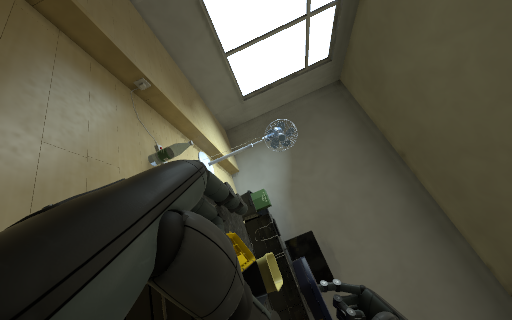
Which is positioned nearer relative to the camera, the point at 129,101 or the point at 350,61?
the point at 129,101

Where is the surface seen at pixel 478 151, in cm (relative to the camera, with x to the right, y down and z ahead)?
(221.7, -8.5, 187.7)

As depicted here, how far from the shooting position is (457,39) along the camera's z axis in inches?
65.36

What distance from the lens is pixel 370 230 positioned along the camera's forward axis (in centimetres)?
273.3

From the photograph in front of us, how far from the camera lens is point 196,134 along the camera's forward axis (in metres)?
2.170

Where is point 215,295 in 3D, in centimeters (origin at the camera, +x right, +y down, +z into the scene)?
(-1.8, 6.0, 8.4)

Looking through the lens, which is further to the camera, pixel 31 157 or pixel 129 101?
pixel 129 101

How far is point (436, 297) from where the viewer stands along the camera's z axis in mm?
2330

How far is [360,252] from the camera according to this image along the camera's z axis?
2.664m

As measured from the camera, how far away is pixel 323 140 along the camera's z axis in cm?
337.9

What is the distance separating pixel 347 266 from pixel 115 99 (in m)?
3.220

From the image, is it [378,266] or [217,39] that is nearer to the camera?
[217,39]

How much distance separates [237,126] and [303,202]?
1.983 metres

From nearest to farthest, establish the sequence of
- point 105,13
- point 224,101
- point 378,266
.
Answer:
point 105,13
point 378,266
point 224,101

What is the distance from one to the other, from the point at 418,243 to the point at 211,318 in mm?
3492

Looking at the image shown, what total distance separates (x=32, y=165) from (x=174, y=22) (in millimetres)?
1999

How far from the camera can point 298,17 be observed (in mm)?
2497

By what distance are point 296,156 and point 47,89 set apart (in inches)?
120.08

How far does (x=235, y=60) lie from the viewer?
8.925 ft

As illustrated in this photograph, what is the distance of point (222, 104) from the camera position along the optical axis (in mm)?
3250

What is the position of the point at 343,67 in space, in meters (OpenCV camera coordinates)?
(1.615, -1.708, 3.477)

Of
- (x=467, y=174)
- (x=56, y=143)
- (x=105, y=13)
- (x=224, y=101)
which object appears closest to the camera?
(x=56, y=143)

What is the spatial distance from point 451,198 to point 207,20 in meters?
3.658
